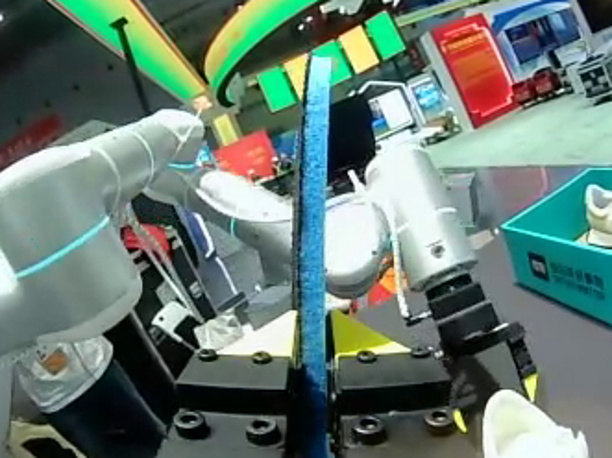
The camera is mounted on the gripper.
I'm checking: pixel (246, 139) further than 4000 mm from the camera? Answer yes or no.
Yes.

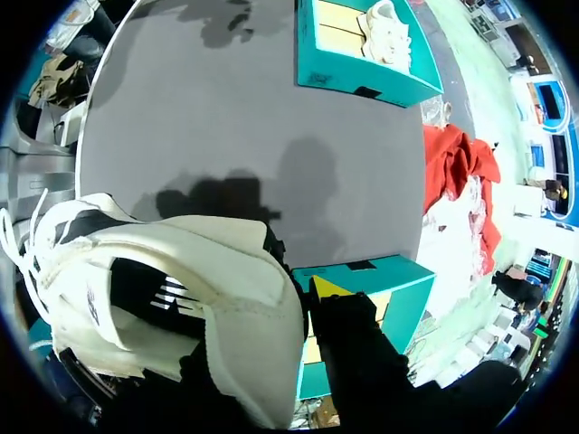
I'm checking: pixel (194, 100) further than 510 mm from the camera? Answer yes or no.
No.

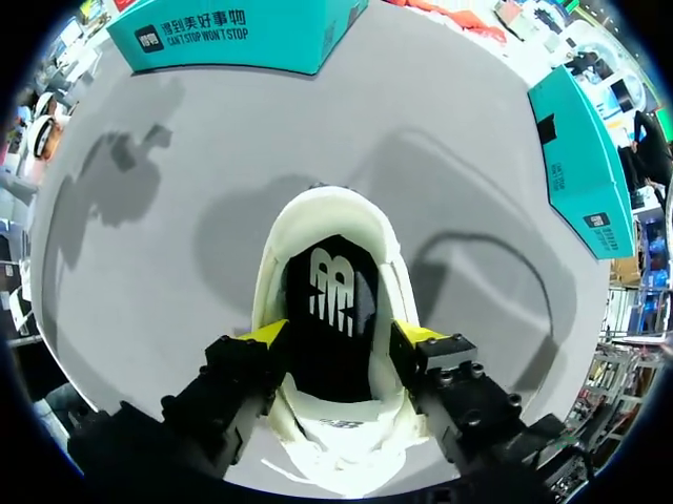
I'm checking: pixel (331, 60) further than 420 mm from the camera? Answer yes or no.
No.

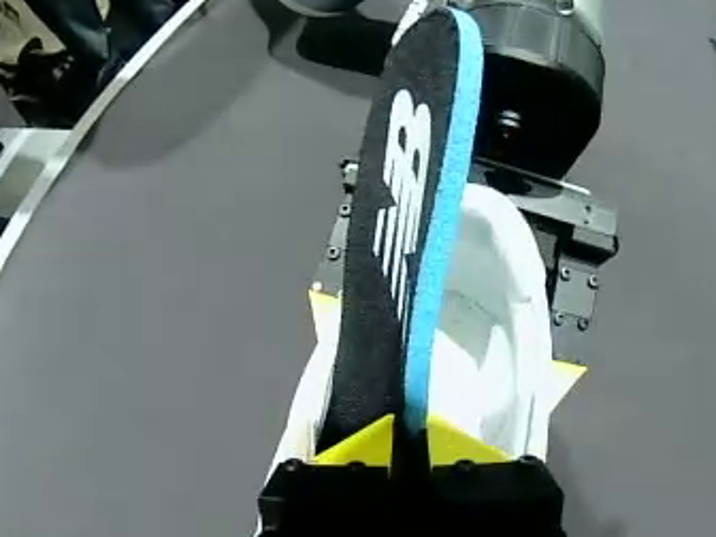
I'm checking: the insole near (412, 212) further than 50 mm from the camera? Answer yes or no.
Yes.

